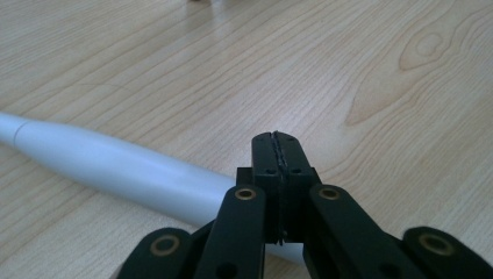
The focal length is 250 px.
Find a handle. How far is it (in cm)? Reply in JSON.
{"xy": [109, 166], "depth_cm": 11.4}
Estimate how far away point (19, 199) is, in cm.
12.0
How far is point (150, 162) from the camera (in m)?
0.117
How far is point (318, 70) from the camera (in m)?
0.156
